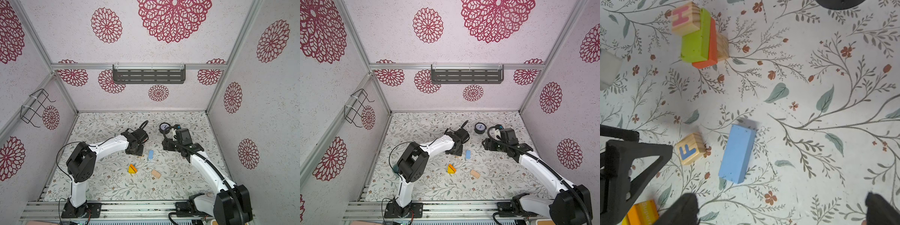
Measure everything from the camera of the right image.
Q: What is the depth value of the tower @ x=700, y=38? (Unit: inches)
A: Close to 10.2 in.
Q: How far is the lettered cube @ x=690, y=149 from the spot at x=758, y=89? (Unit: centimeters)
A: Somewhere around 11.5 cm.
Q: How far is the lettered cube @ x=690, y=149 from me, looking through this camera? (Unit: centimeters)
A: Around 30.1 cm.
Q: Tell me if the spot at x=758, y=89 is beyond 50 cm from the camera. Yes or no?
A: no
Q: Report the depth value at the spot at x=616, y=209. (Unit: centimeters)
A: The depth is 20.9 cm.
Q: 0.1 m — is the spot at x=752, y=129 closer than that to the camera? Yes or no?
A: no
